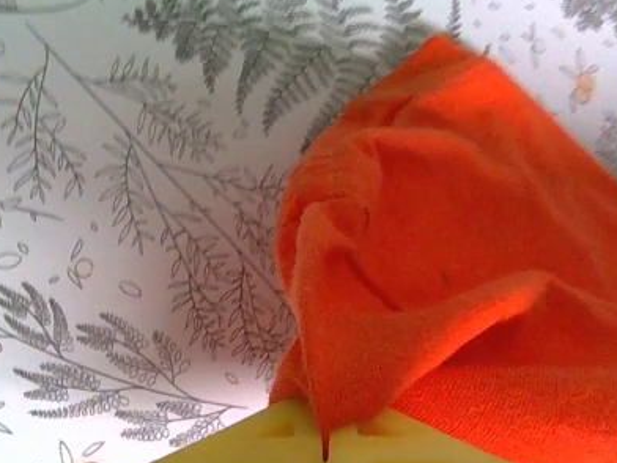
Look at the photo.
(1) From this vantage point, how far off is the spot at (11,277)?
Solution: 196mm
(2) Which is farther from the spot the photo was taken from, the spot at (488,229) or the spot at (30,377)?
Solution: the spot at (488,229)
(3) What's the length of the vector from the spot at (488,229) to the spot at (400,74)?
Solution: 74mm
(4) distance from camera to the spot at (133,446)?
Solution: 205mm
